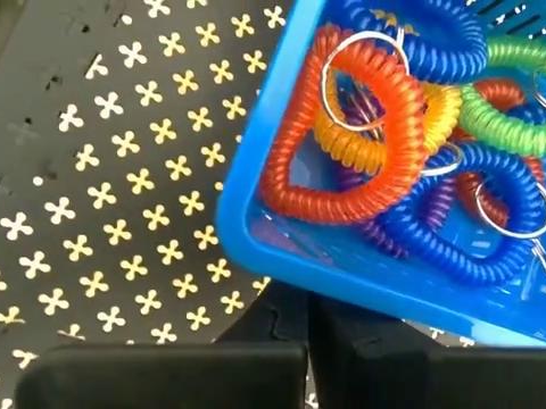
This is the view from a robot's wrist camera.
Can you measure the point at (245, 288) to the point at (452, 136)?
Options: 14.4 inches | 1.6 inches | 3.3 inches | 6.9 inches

3.3 inches

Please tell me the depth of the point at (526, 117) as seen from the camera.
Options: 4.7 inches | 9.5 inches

4.7 inches

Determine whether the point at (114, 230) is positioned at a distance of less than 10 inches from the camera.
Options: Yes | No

Yes

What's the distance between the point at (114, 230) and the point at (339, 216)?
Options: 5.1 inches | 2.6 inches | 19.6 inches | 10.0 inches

2.6 inches

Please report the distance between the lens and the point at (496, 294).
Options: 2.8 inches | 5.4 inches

5.4 inches

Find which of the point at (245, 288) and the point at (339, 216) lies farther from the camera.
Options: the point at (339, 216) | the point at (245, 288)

the point at (245, 288)

